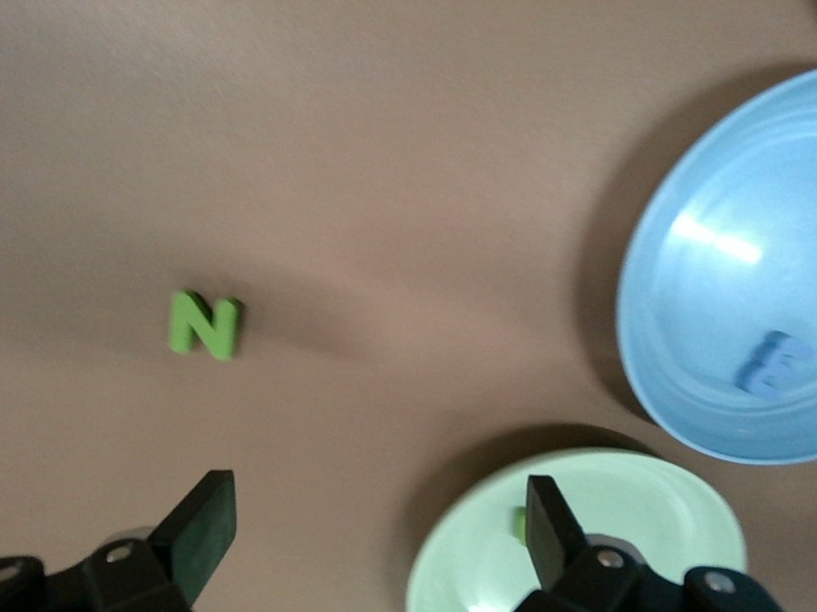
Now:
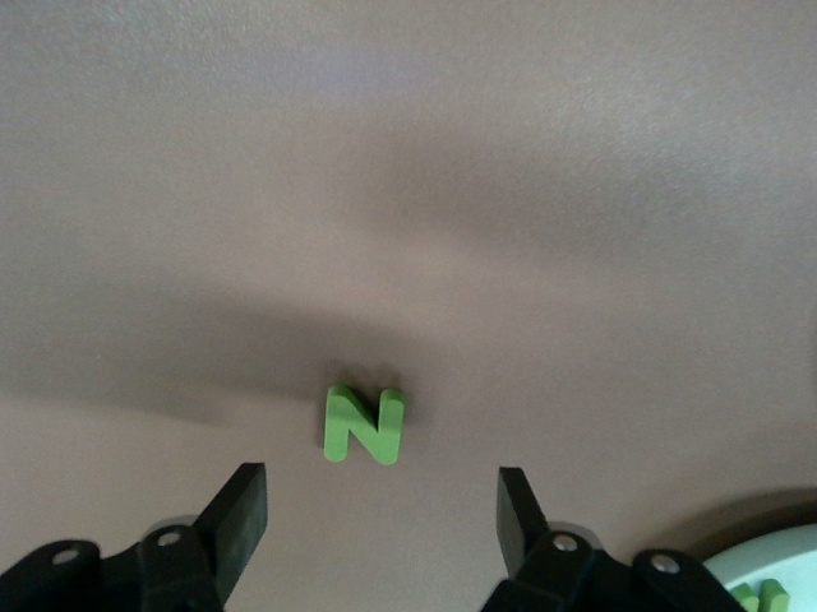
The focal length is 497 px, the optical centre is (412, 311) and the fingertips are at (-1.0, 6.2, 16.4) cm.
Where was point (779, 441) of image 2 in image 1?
[542, 379]
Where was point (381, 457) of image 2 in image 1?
[216, 352]
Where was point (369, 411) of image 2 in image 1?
[211, 315]
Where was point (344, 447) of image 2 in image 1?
[186, 341]
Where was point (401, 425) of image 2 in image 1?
[234, 326]
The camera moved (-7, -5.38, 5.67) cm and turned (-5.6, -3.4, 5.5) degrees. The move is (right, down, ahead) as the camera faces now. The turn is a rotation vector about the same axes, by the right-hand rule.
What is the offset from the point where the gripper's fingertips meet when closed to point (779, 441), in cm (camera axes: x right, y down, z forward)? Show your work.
Match in image 1: (542, 379)
Lens distortion: small
Without the rotation = (542, 379) rotated by (5.6, 3.4, -5.5) degrees = (577, 317)
Disparity in x = 577 - 779 = -202 px
Pixels from centre = 577 - 412 = 165 px
Depth = (focal length · move right - pixels from centre · move ahead) / disparity = (497 · (-7) - 165 · 5.67) / (-202) = (-3479 - 935.55) / (-202) = -4414.55 / (-202) = 21.9 cm
Right of the camera ≈ 16.4 cm
Down from the camera ≈ 5.8 cm
From the fingertips = (right, down, depth) - fingertips = (16.4, 5.8, 21.9) - (-1.0, 6.2, 16.4) = (17.4, -0.4, 5.5) cm
Would the fingertips close on that exact spot? no
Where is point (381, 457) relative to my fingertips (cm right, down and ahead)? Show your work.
Match in image 1: (216, 352)
Lens distortion: small
Without the rotation = (216, 352) rotated by (5.6, 3.4, -5.5) degrees = (253, 320)
Disparity in y = 320 - 457 = -137 px
Pixels from centre = 320 - 311 = 9 px
Depth = (focal length · move down - pixels from centre · move ahead) / disparity = (497 · (-5.38) - 9 · 5.67) / (-137) = (-2673.86 - 51.03) / (-137) = -2724.89 / (-137) = 19.9 cm
Right of the camera = (x - centre x) · depth / focal length = (381 - 412) · 19.9 / 497 = -1.2 cm
Down from the camera = (y - centre y) · depth / focal length = (457 - 311) · 19.9 / 497 = 5.8 cm
From the fingertips = (right, down, depth) - fingertips = (-1.2, 5.8, 19.9) - (-1.0, 6.2, 16.4) = (-0.2, -0.4, 3.5) cm
Would the fingertips close on that exact spot? no
